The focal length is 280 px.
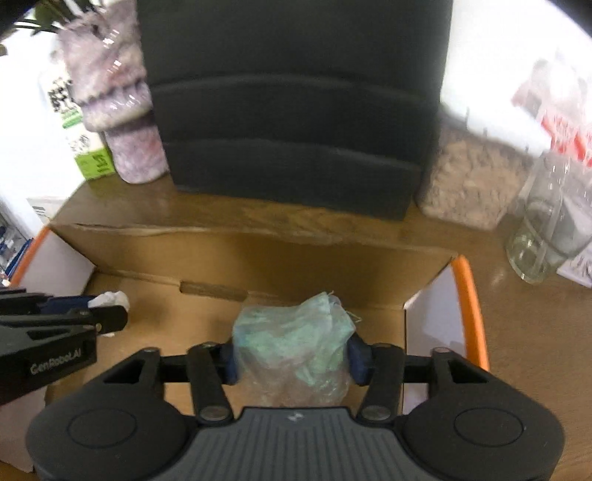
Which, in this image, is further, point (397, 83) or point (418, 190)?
point (418, 190)

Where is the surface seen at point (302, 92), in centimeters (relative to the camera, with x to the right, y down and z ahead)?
(0.4, -13.6, 18.3)

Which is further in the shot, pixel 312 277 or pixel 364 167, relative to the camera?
pixel 364 167

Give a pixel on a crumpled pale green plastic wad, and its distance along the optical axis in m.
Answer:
(292, 344), 0.109 m

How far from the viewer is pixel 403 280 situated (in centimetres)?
16.7

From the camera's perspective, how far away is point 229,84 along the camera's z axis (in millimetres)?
187

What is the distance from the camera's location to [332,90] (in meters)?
0.175

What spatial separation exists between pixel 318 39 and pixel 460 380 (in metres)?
0.213

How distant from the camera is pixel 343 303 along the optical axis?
7.84 inches

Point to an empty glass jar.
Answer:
(537, 237)

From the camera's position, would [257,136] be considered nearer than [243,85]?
No

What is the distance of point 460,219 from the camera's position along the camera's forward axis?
0.243m

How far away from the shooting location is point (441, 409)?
5.3 cm

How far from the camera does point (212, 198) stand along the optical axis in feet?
0.933

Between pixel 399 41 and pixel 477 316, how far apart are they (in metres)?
0.175

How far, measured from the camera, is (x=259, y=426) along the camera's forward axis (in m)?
0.052

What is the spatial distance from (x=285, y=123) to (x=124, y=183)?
25.9cm

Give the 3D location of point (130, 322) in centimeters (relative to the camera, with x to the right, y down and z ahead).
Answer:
(-13.7, 4.5, 19.4)

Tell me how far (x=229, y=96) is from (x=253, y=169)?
0.078 meters
